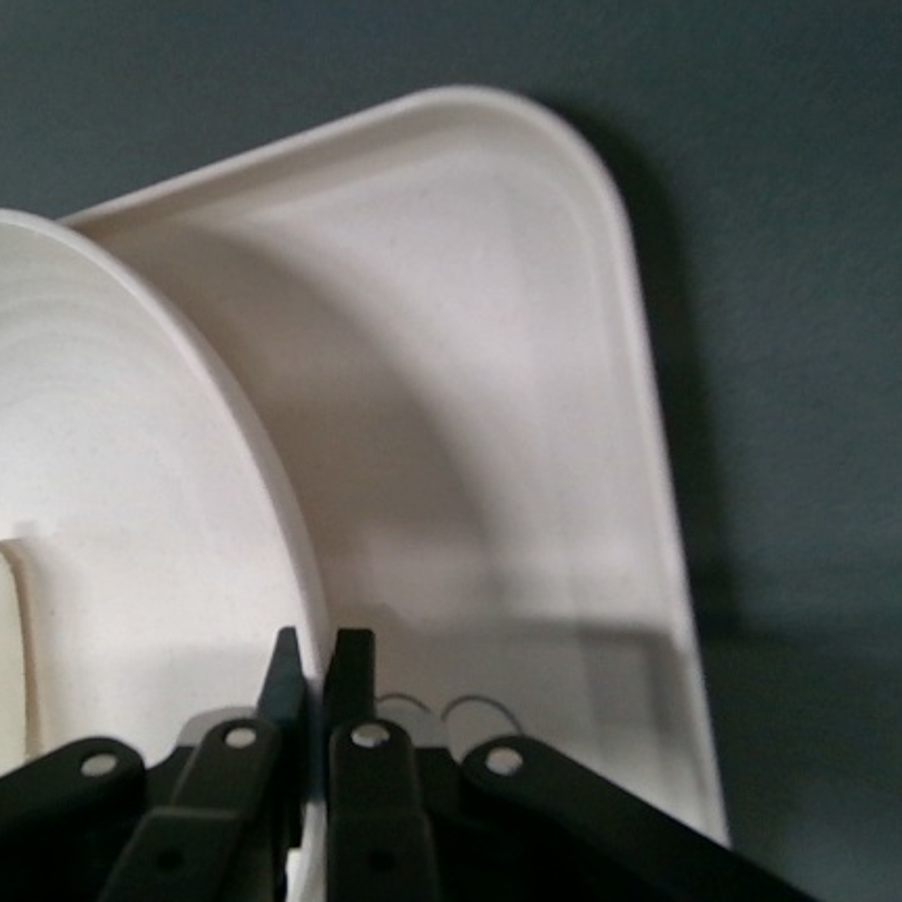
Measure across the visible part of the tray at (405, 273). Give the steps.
Actual size ≈ 14.7 cm
Opposite edges: (296, 137), (716, 770)
Apparent size = √((716 - 296)² + (770 - 137)²) = 760 px
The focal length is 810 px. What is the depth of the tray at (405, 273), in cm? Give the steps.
Depth = focal length · actual size / apparent size = 810 · 14.7 / 760 = 15.7 cm
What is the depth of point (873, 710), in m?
0.138
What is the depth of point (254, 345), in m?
0.183
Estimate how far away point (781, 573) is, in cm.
14.2
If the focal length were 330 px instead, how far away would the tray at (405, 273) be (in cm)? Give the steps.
Depth = focal length · actual size / apparent size = 330 · 14.7 / 760 = 6.4 cm
